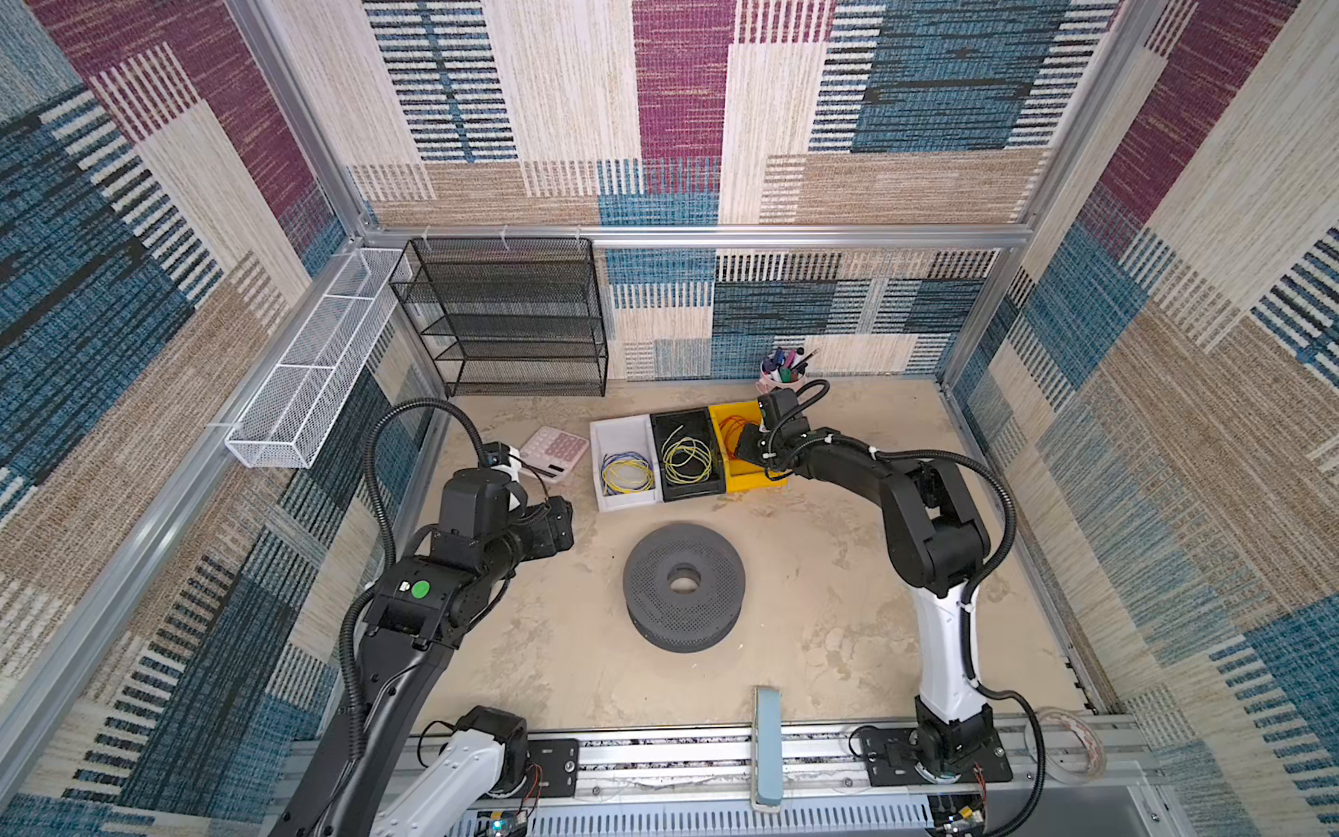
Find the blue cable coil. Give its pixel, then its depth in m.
(633, 473), 1.016 m
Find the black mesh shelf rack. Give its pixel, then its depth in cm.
(517, 317), 112.5 cm
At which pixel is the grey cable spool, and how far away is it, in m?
(678, 623), 0.809 m
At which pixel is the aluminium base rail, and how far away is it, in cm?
(683, 780), 73.7 cm
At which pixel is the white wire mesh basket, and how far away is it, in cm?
(290, 418), 71.6 cm
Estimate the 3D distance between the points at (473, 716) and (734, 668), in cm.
38.8
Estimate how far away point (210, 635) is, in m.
0.642
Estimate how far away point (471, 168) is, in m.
0.882
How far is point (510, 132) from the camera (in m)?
0.841
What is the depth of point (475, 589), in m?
0.483
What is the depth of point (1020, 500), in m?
1.041
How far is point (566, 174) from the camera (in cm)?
89.7
